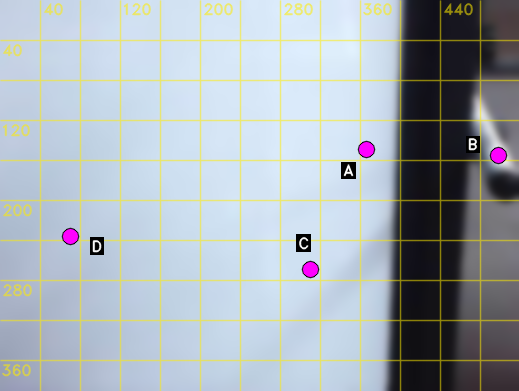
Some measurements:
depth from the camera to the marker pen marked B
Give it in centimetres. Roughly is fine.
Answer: ~38 centimeters
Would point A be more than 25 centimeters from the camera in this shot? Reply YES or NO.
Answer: YES
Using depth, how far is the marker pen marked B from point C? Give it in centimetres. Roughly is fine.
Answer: ~13 centimeters
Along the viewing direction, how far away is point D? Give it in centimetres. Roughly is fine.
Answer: ~46 centimeters
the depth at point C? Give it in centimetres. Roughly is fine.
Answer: ~46 centimeters
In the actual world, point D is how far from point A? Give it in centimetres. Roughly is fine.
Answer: ~17 centimeters
